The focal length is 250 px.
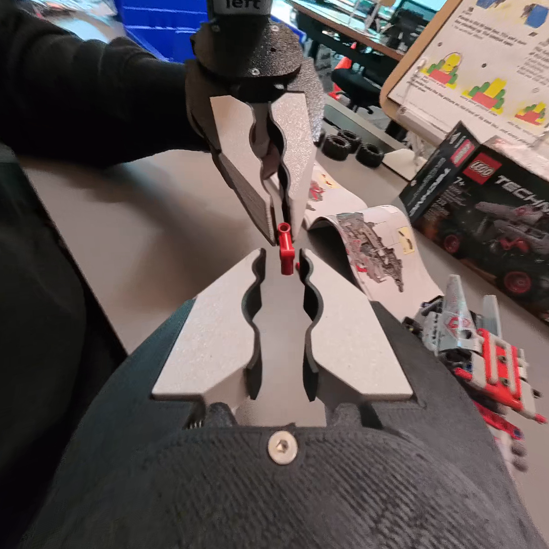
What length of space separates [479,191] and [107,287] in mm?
454

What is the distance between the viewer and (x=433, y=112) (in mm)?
429

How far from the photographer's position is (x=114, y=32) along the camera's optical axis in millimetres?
605

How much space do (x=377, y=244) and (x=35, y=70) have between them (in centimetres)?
38.1

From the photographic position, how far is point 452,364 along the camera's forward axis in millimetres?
167

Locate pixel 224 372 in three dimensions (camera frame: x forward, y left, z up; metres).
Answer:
(0.068, 0.013, -0.027)

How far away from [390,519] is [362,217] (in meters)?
0.31

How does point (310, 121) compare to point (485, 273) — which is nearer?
point (310, 121)

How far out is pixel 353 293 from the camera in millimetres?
96

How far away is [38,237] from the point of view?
0.670 feet

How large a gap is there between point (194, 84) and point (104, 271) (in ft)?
0.56

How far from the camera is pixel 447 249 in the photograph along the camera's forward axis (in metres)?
0.39

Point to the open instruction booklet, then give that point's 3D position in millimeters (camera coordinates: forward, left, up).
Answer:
(371,243), at (304, -121, 39)

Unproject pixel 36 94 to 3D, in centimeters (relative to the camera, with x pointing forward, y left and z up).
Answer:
(24.1, 22.2, 16.9)

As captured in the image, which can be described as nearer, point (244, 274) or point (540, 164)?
point (244, 274)

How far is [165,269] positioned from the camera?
248 mm

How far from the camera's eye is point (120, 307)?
0.21 meters

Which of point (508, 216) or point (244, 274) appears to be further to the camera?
point (508, 216)
